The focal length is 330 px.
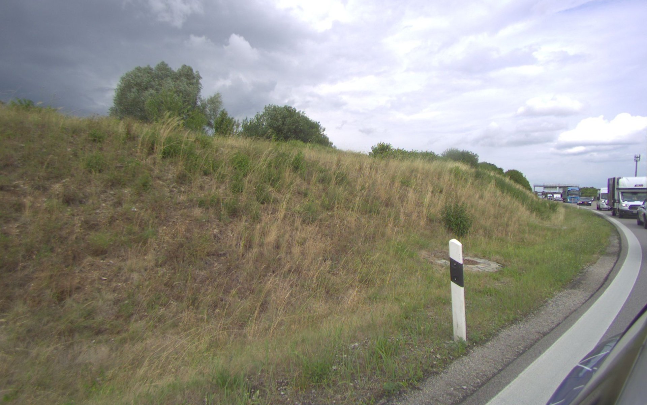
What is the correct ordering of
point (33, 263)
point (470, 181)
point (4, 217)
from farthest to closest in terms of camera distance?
point (470, 181) > point (4, 217) > point (33, 263)

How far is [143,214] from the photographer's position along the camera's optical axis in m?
5.86

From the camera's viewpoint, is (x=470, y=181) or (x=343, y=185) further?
(x=470, y=181)

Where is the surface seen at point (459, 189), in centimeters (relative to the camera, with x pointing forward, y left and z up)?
(1638, -685, 44)

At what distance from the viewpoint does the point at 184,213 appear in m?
6.39

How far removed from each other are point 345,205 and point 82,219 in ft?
20.1

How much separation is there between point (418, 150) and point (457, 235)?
33700 mm

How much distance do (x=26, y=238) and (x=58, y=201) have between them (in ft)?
2.93

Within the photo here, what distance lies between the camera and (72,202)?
222 inches

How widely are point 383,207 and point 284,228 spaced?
4315mm

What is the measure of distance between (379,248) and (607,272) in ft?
16.1

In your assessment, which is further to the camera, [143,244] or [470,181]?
[470,181]

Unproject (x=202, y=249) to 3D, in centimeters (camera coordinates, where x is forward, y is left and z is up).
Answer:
(571, 199, -84)

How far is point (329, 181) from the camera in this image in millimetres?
10397

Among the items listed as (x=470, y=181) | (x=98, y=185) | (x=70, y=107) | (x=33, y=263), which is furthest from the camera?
(x=470, y=181)

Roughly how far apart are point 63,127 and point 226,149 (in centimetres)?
347

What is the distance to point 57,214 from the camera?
17.0 ft

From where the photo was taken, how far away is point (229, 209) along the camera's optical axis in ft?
22.9

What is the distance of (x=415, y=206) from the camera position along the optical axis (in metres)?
12.1

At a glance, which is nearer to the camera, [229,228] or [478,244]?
[229,228]

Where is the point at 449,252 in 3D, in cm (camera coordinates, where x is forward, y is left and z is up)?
(899, -349, -139)

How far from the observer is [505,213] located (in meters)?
18.6

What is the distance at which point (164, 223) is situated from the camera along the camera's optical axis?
6.02 meters
